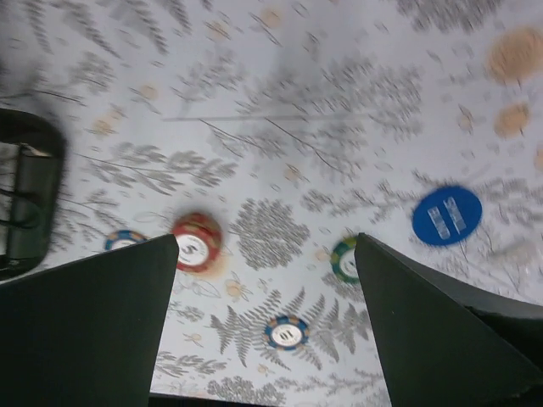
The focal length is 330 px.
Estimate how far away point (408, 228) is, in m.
0.248
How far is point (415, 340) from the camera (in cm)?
9.2
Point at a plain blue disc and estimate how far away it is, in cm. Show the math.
Position in the image: (447, 215)
Edge pixels: (417, 236), (476, 197)
Span in the image = sqrt((476 - 417)^2 + (236 - 197)^2) = 71 px
Real span: about 4.9 cm
Distance = focal length * real span / span in the image = 330 * 4.9 / 71 = 22.8 cm
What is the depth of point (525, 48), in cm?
19.3
